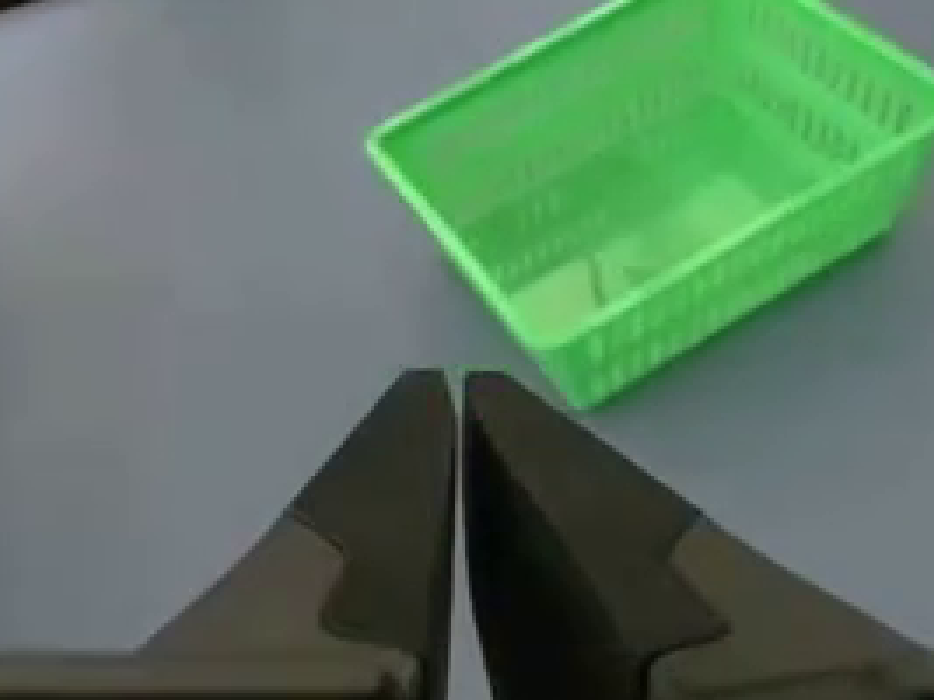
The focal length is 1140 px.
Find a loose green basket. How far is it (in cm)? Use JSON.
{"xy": [666, 173], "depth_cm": 41.0}
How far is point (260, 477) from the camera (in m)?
0.365
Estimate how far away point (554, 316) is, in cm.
37.8
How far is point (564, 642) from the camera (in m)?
0.070
